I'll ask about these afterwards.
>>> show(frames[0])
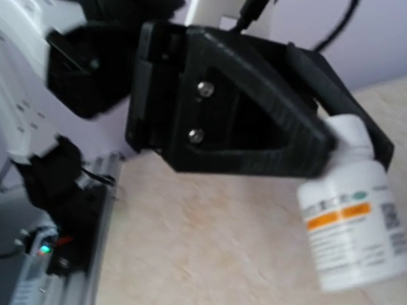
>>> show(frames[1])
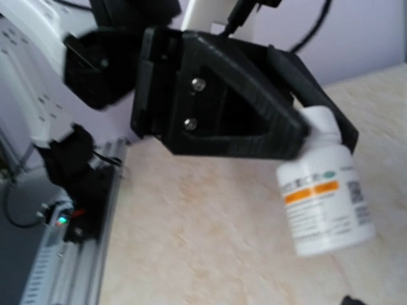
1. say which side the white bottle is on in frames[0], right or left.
Right
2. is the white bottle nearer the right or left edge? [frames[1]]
Right
